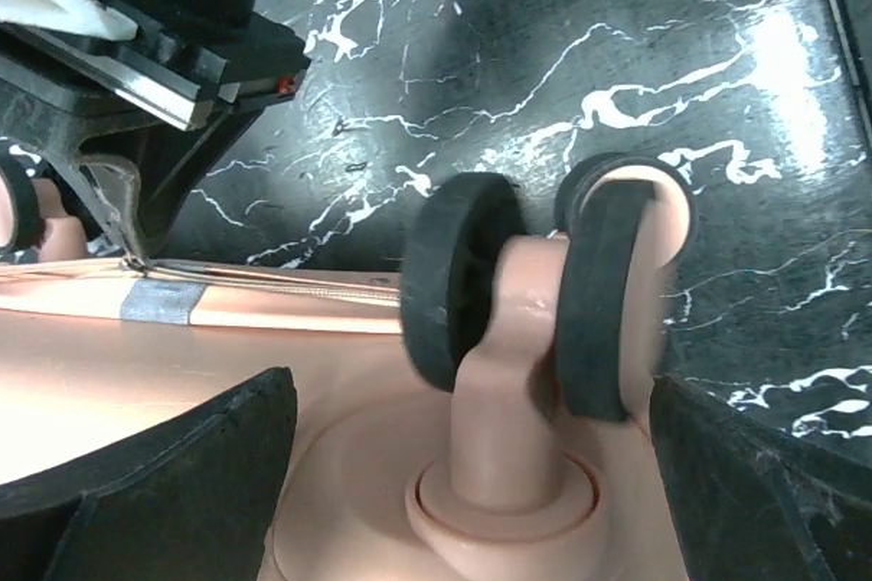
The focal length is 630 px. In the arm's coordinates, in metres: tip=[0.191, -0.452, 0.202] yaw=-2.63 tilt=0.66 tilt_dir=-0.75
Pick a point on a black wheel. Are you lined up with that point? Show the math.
Black wheel: pixel (591, 307)
Going straight down, the gripper lands at: (556, 255)
Error right in the picture ≈ 0.029 m
Error up in the picture ≈ 0.023 m (measured parallel to the ground, though from here the point appears below the landing spot)
Picture right, in the arm's axes = (cos(yaw), sin(yaw)) = (cos(-2.63), sin(-2.63)) = (-0.872, -0.490)
Picture up, in the arm's axes = (-sin(yaw), cos(yaw)) = (0.490, -0.872)
Move = error right · picture right + error up · picture up = 0.029 · (-0.872, -0.490) + 0.023 · (0.490, -0.872) = (-0.014, -0.034) m
Target = tip + move = (0.191, -0.452) + (-0.014, -0.034) = (0.177, -0.486) m
Length of the move = √((-0.014)² + (-0.034)²) = 0.037 m
Lined up (within 0.02 m)? 0.037 ≥ 0.02, so no
